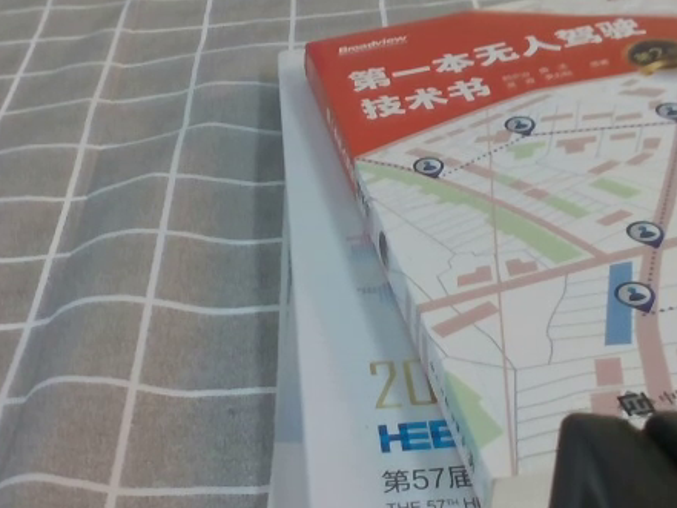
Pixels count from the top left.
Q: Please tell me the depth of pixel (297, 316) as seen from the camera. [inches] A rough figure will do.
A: 12 in
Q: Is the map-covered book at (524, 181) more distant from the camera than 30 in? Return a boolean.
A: false
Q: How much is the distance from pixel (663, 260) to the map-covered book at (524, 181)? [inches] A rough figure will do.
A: 2 in
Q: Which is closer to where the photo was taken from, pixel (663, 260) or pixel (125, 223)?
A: pixel (663, 260)
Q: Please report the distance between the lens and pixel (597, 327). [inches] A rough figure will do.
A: 11 in
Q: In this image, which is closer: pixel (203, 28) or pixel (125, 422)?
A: pixel (125, 422)
